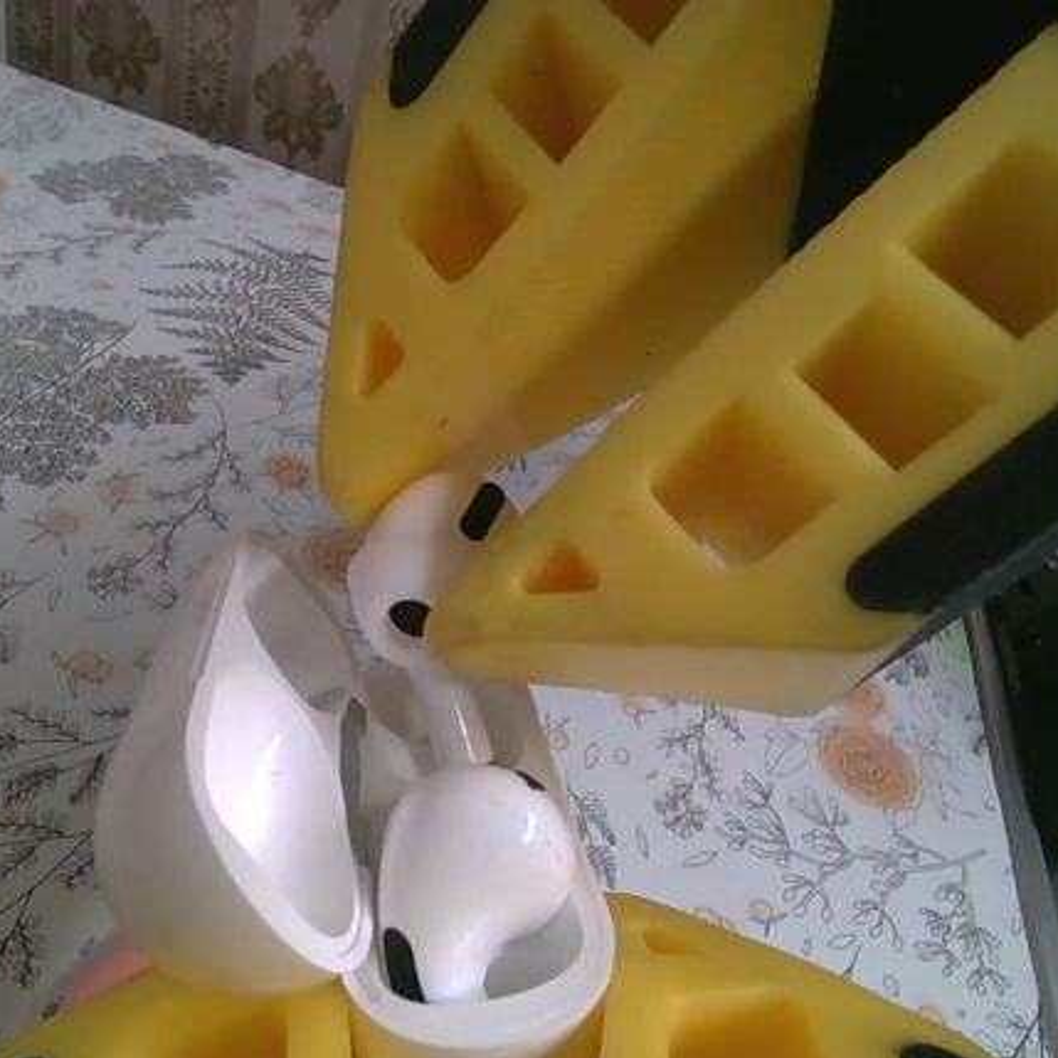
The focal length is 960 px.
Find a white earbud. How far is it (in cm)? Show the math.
Position in the image: (479, 844)
Endpoints: (378, 885), (570, 885)
Size in pixels = 570 - 378 = 192 px
True size ≈ 1.4 cm
Depth = focal length · true size / size in pixels = 960 · 1.4 / 192 = 7.0 cm
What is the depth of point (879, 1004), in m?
0.07
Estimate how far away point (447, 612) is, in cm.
8.1
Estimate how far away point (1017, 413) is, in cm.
6.0
